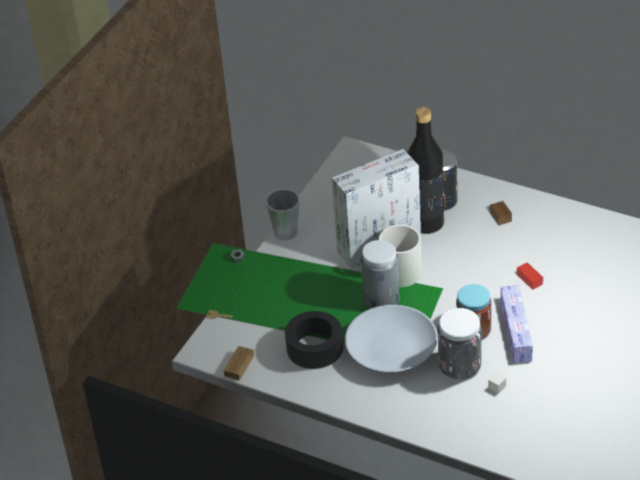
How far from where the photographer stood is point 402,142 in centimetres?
508.7

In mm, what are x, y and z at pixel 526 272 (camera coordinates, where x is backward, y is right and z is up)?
(-3569, 421, -66)

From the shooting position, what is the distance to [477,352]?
11.024 ft

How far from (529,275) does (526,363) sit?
0.737 ft

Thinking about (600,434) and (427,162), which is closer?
(600,434)

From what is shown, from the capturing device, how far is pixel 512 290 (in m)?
3.501

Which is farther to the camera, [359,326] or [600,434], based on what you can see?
[359,326]

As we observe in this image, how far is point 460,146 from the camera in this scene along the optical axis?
5.057 meters

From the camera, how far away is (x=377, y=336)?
3.488 metres

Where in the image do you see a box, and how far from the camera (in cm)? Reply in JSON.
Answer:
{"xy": [374, 202], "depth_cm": 355.5}

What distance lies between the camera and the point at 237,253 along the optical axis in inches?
145.10

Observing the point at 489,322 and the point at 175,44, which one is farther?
the point at 175,44

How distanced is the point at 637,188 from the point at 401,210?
1.459 meters

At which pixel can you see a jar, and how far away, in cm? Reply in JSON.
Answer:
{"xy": [459, 343], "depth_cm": 332.3}

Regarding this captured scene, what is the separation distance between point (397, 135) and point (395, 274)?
1670 mm

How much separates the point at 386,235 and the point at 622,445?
0.671 metres

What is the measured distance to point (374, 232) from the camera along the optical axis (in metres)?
3.609

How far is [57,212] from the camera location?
3.538 metres

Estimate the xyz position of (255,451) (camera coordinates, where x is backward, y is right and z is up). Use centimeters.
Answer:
(-307.2, -11.3, -37.2)
